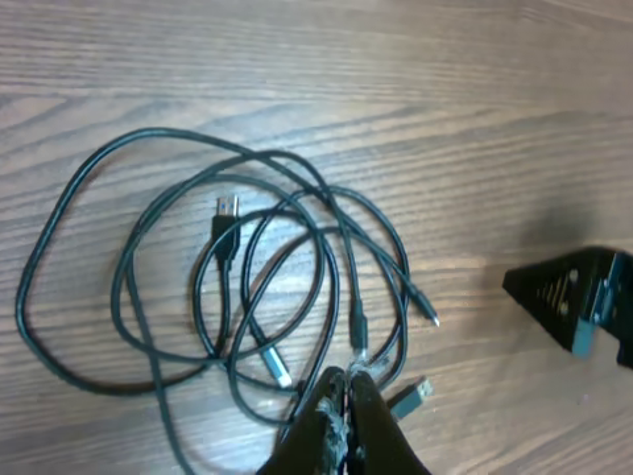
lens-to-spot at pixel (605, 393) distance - 372 millimeters
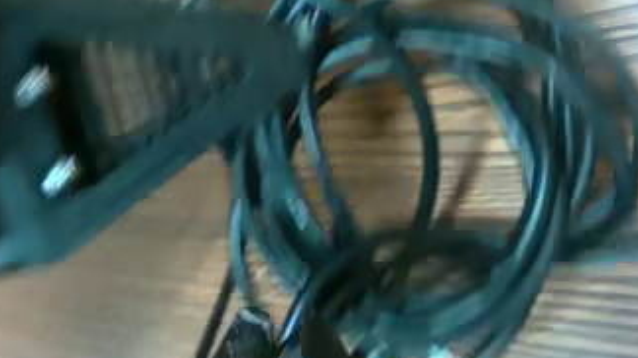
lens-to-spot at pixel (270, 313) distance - 243 millimeters
